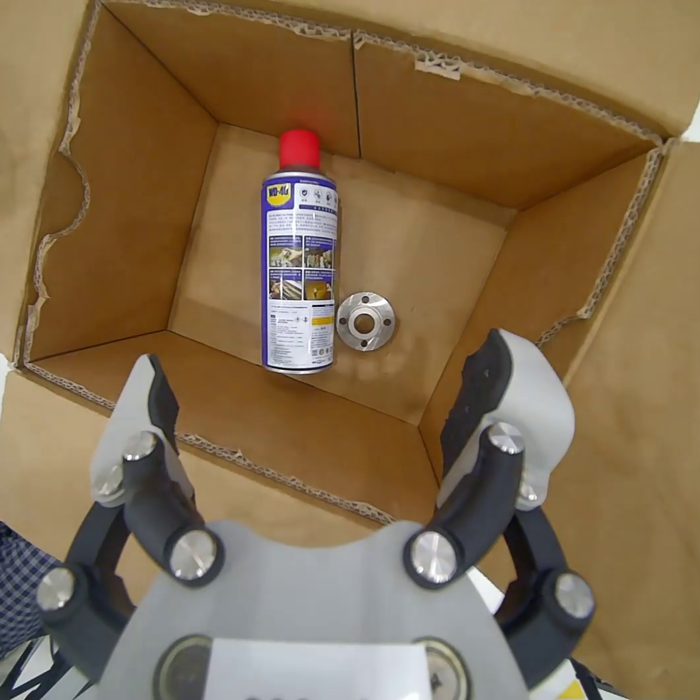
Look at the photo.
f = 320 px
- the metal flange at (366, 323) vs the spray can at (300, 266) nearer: spray can
